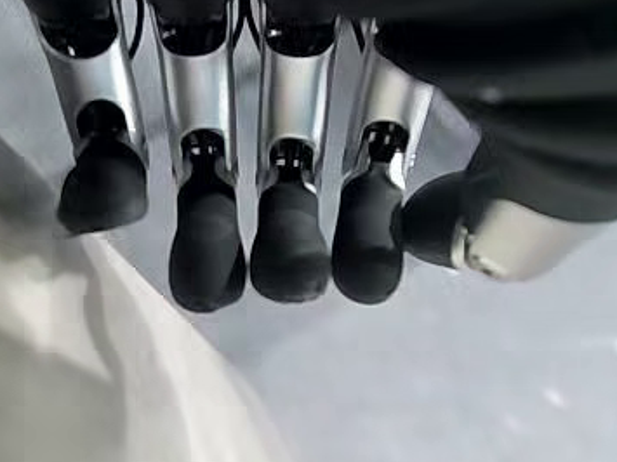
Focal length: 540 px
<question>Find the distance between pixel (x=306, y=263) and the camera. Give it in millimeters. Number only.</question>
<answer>121</answer>
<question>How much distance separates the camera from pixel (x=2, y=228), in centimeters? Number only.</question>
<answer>10.4</answer>
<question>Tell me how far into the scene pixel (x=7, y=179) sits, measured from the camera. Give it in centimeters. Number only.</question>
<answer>11.3</answer>
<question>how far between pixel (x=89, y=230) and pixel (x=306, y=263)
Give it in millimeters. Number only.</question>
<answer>52</answer>
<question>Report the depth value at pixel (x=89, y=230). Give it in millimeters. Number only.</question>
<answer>124</answer>
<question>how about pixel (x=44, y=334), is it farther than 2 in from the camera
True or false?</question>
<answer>True.</answer>
